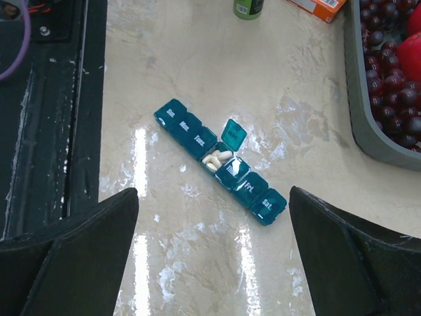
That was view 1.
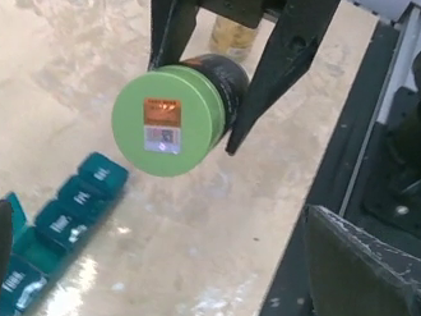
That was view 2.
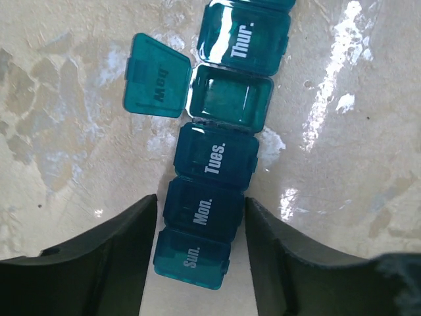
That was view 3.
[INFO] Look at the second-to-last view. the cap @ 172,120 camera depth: 224 millimetres
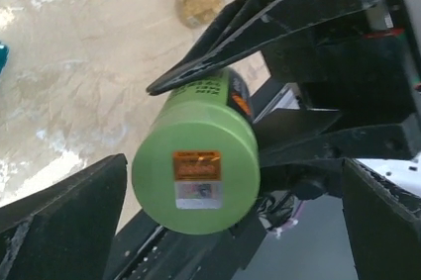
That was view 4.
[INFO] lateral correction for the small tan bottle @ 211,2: Left
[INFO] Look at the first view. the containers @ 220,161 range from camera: 325 millimetres
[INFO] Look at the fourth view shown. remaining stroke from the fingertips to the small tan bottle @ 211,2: 305 millimetres
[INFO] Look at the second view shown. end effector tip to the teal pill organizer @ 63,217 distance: 263 millimetres
